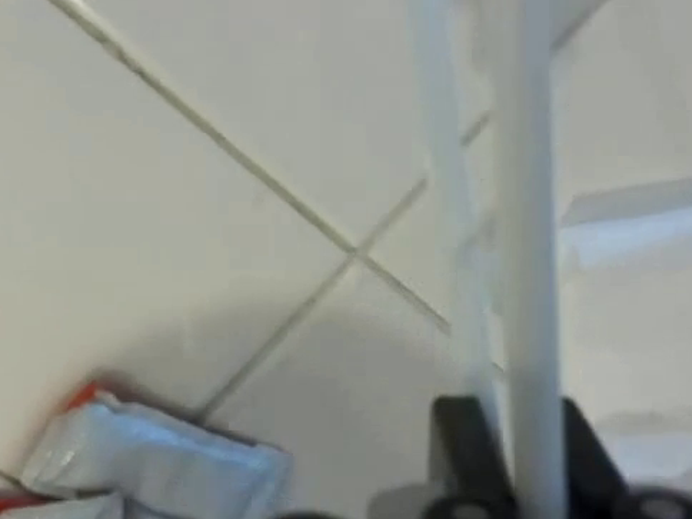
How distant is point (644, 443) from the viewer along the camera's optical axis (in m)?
0.318

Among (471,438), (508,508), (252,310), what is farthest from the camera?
(252,310)

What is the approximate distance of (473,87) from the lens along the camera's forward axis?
0.274 m

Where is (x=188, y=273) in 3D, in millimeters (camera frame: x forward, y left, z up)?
(279, 42, -4)

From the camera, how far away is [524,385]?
0.159 meters

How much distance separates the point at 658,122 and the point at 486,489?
0.603 ft

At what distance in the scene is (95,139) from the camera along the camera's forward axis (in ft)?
0.856

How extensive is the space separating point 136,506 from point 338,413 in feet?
0.211

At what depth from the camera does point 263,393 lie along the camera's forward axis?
298 mm

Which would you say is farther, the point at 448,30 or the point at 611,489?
the point at 448,30

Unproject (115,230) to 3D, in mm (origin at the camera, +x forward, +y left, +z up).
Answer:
(271, 60, 7)

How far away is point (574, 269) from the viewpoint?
0.994 feet

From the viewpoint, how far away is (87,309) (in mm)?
277

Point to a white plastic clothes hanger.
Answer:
(526, 209)

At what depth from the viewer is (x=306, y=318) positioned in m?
0.291

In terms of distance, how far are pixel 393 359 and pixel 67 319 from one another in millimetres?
92

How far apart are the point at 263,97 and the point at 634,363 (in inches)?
5.51

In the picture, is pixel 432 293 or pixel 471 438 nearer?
pixel 471 438
